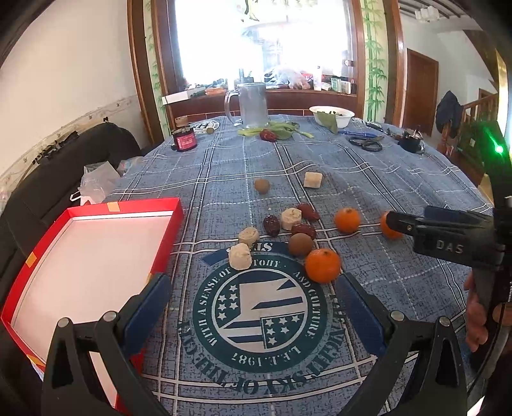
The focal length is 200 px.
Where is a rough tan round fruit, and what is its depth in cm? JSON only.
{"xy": [301, 243], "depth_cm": 19.0}
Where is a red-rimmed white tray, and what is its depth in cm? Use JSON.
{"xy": [96, 257], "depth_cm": 19.6}
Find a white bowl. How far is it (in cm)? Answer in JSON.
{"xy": [342, 120], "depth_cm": 51.1}
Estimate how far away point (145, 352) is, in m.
0.12
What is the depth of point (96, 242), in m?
0.22
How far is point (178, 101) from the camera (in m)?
1.02
